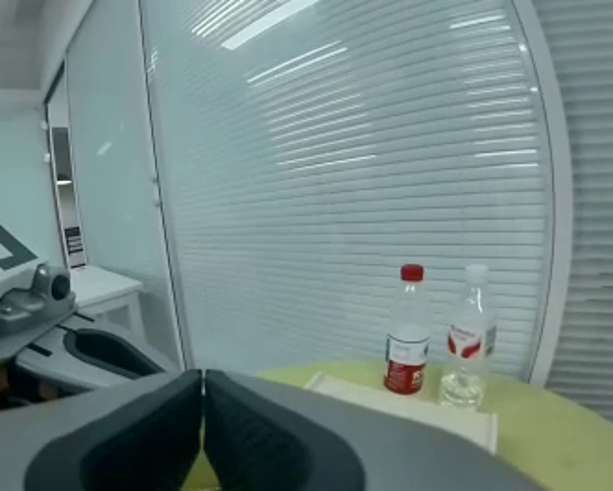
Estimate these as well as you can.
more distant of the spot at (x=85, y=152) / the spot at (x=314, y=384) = The spot at (x=85, y=152).
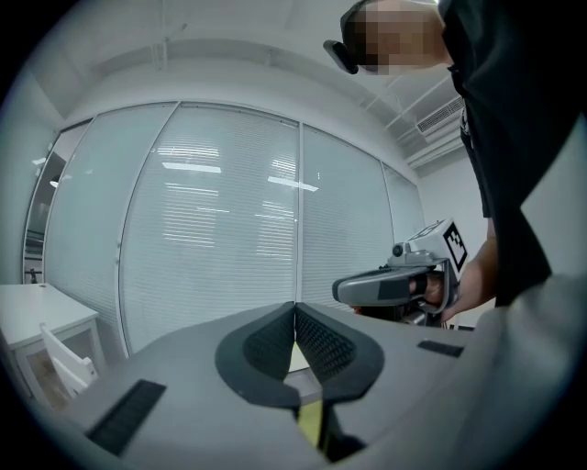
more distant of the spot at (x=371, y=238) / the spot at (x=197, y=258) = The spot at (x=371, y=238).
